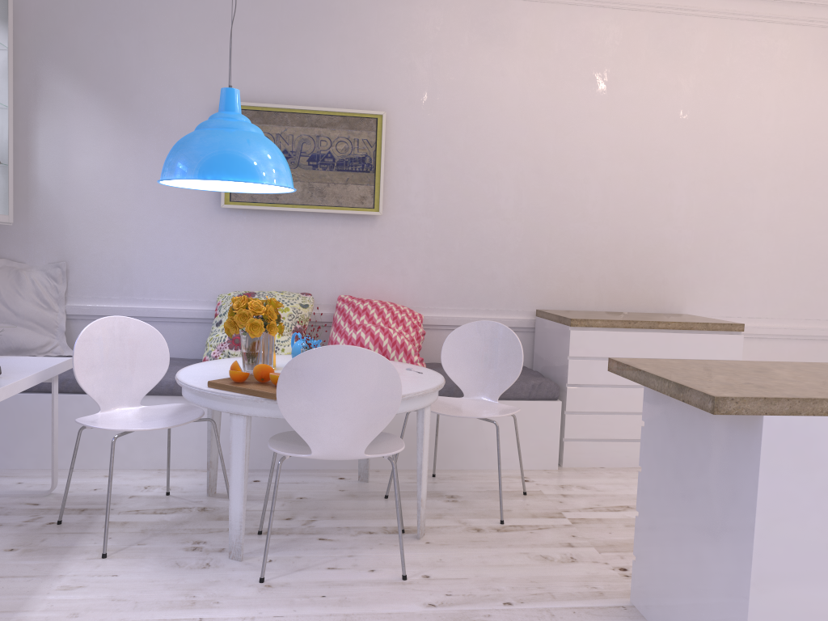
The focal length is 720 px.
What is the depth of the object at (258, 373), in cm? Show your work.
Opposite edges: (229, 371), (277, 375)
Physical span ≈ 18.3 cm
Span in the image = √((277 − 229)² + (375 − 371)²) = 48 px
Depth = focal length × physical span / span in the image = 720 × 18.3 / 48 = 274.5 cm
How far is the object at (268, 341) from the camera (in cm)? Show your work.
Opposite edges: (273, 320), (271, 366)
Physical span ≈ 20.2 cm
Span in the image = √((273 − 271)² + (366 − 320)²) = 46 px
Depth = focal length × physical span / span in the image = 720 × 20.2 / 46 = 316.2 cm
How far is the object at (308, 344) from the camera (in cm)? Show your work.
Opposite edges: (290, 344), (321, 344)
Physical span ≈ 14.1 cm
Span in the image = 321 − 290 = 31 px
Depth = focal length × physical span / span in the image = 720 × 14.1 / 31 = 327.5 cm
